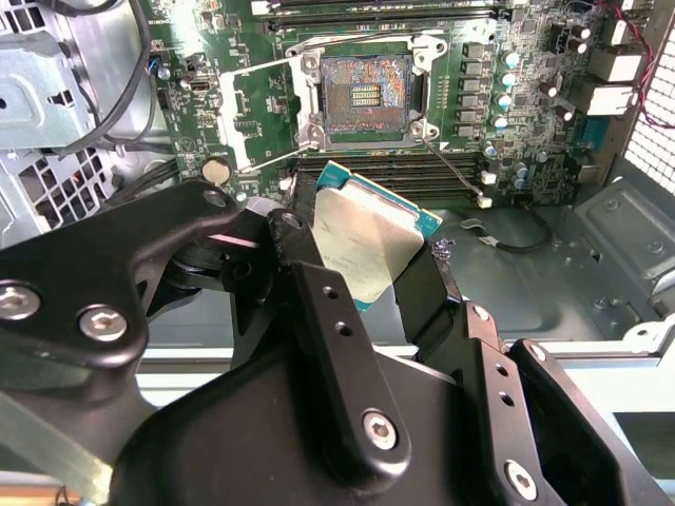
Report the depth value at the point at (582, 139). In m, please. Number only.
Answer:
0.294
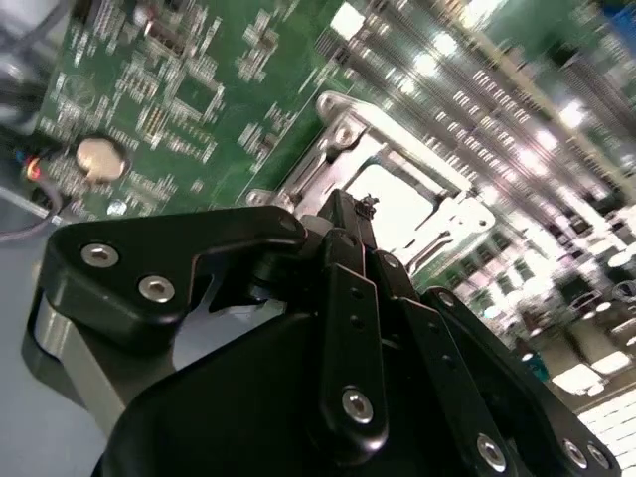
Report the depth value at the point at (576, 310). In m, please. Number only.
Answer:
0.223
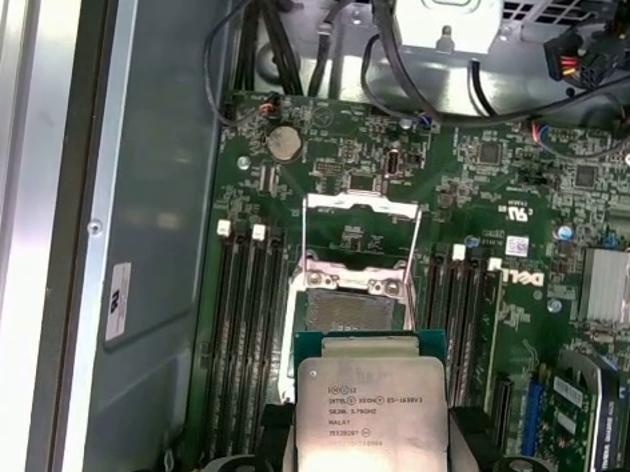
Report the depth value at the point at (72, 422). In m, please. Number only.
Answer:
0.176
